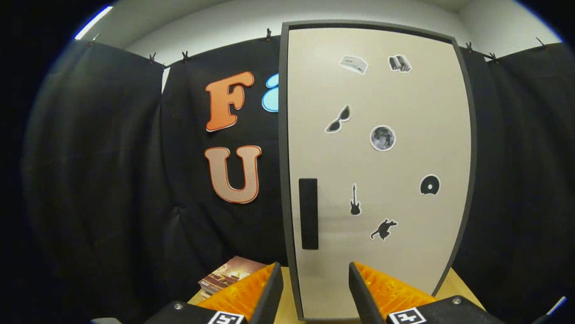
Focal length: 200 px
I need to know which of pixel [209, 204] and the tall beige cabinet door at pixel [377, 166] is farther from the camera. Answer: pixel [209, 204]
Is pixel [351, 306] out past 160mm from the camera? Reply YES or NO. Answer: YES
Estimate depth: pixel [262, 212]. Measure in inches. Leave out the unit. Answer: 35.6
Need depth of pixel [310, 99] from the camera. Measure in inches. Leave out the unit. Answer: 12.8
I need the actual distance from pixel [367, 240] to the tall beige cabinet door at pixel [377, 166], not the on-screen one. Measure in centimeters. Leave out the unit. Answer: 15.8
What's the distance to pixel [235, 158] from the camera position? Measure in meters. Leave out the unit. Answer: 0.901
